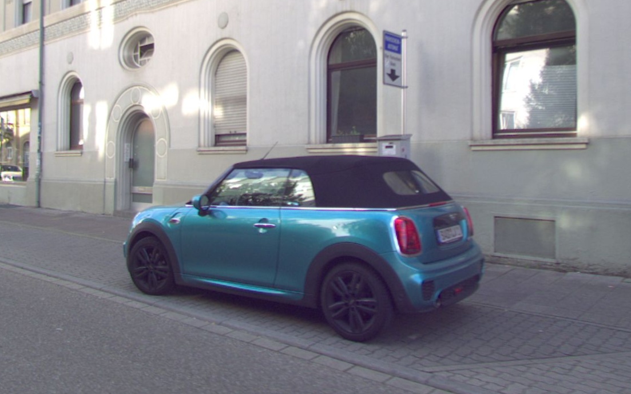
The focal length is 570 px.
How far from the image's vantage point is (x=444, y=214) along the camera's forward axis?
4.73 metres

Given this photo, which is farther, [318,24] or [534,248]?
[318,24]

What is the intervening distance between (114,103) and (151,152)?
1.64 metres

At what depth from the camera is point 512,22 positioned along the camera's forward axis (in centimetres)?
816

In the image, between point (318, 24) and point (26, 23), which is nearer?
point (318, 24)

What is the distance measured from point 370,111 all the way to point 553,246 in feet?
20.2

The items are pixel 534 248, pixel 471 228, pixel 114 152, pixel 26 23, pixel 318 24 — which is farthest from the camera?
pixel 26 23

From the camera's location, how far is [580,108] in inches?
292

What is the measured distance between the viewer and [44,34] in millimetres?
15667

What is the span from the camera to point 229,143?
11453 millimetres

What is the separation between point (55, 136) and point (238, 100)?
7173 millimetres

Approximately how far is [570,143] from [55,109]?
1339 cm

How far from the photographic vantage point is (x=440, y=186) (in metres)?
5.34

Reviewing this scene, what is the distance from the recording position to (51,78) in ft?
50.8

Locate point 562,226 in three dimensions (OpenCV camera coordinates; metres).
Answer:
(2.98, 0.34, 7.19)

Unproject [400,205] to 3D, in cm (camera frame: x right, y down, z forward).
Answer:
(65, 6, 454)

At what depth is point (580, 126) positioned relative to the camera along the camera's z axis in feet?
24.6

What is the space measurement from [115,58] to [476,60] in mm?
9124

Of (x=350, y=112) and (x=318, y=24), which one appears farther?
(x=350, y=112)

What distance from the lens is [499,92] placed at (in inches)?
321

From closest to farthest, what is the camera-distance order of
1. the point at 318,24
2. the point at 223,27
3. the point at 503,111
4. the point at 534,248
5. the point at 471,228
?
the point at 471,228, the point at 534,248, the point at 503,111, the point at 318,24, the point at 223,27

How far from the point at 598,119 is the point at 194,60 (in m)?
7.70

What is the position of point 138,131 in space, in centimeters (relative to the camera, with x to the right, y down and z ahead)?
(-426, -154, 1341)
